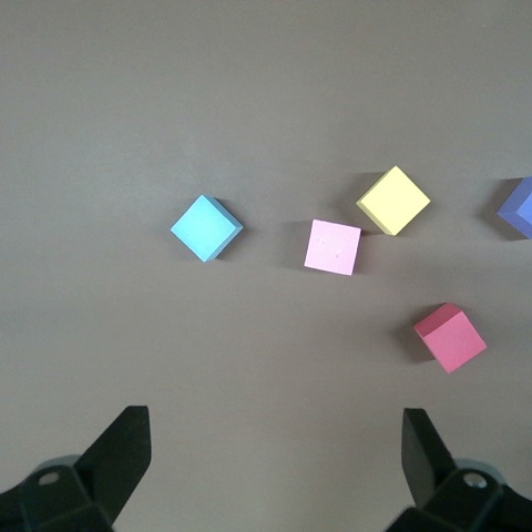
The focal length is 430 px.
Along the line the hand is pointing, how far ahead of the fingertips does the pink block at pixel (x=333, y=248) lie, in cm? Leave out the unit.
37.6
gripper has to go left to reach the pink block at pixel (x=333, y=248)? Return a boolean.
false
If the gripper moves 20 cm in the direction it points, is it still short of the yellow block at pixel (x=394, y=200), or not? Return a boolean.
true
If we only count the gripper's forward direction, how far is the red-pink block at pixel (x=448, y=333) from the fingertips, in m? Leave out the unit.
0.377
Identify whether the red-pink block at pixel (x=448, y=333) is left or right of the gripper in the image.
right
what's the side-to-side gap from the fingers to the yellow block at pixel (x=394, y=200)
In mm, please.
121 to the right
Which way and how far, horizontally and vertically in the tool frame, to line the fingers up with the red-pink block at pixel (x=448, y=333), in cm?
19.4 to the right, 5.0 down
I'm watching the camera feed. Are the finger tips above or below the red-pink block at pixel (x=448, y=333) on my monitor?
below
